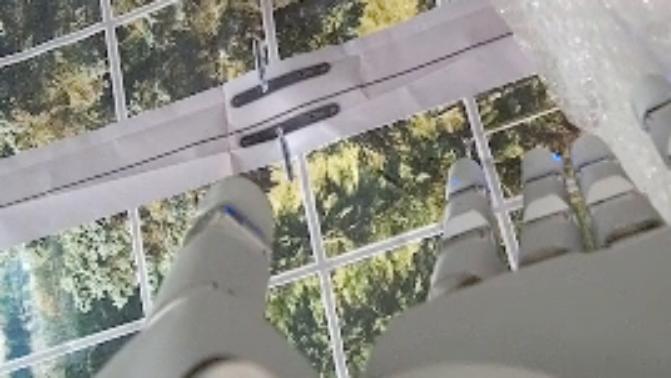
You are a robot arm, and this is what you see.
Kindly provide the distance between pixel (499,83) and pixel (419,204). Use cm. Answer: 14.3 centimeters.
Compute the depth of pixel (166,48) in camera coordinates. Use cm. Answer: 69.7 centimeters.
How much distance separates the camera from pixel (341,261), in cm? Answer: 60.6 centimeters.
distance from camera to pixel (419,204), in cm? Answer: 57.8 centimeters.
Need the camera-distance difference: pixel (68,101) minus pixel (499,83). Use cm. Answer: 16.5 centimeters.
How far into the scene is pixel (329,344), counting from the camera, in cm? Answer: 60.5 centimeters.
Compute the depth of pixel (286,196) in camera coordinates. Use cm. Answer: 63.6 centimeters.
